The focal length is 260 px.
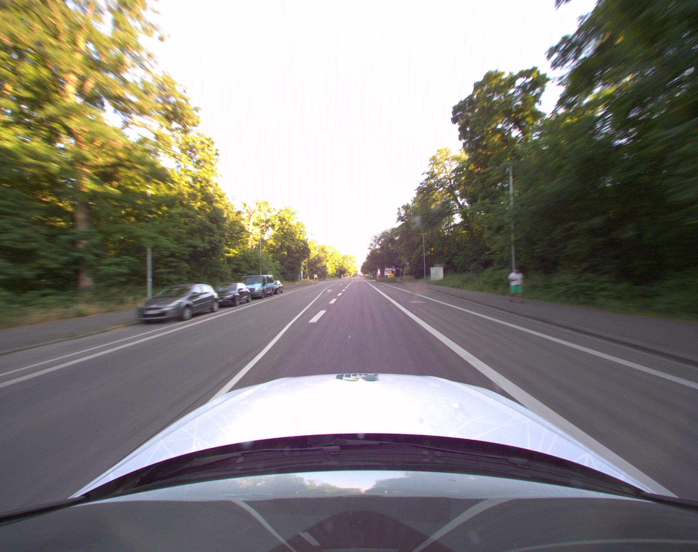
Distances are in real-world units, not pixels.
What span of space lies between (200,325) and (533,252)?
60.1ft

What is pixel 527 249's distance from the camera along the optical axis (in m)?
17.7

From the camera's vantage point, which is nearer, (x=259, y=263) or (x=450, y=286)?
(x=450, y=286)

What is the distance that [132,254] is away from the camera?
57.9 ft

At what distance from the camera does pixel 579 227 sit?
1127 cm

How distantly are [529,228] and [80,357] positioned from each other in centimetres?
1776

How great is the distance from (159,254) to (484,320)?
21.4m

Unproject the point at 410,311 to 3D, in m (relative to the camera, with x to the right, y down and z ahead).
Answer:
(2.31, 1.51, 10.65)

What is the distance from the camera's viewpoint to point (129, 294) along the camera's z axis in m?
15.4

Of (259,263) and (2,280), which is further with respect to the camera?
(259,263)

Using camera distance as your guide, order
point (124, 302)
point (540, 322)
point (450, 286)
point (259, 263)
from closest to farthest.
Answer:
point (540, 322) < point (124, 302) < point (450, 286) < point (259, 263)

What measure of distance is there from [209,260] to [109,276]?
12.2 m

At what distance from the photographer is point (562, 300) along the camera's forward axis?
1221cm

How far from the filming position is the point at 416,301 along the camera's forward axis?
584 inches

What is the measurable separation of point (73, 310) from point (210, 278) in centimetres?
1779

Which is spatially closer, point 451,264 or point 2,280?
point 2,280

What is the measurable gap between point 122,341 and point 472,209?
60.0ft

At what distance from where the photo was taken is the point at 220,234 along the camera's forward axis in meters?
27.1

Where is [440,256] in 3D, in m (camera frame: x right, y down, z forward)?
(16.23, -3.39, 48.92)

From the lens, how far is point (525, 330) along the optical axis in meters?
7.20

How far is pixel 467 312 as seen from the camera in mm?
10698

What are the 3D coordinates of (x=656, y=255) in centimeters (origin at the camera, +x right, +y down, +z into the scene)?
(1263, -79, 1088)

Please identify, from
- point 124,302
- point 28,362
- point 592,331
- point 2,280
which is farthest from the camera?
point 124,302
